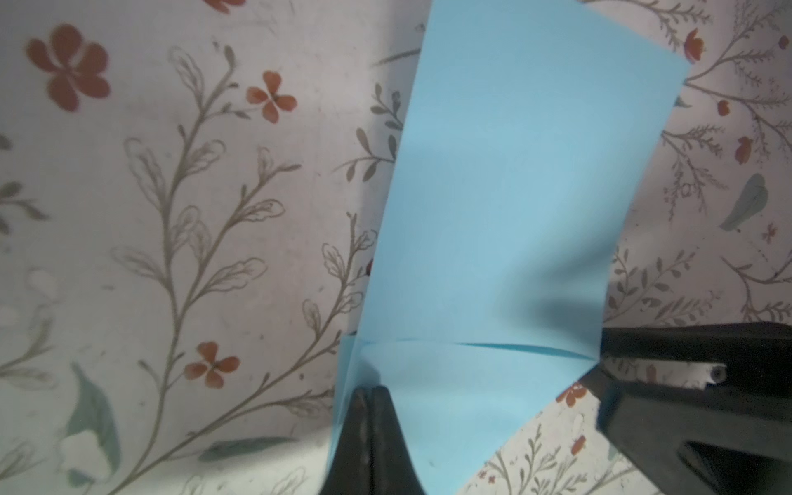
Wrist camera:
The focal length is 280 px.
(1) remaining gripper advance to the paper near <543, 98>?
(A) 4 cm
(B) 7 cm
Solution: (A)
(2) What two moves in the plane normal to the approach direction would put the TCP in line with the paper near <543, 98>?
(A) right 6 cm, down 9 cm
(B) left 6 cm, up 9 cm
(C) left 6 cm, down 9 cm
(D) right 6 cm, up 9 cm
Solution: (D)
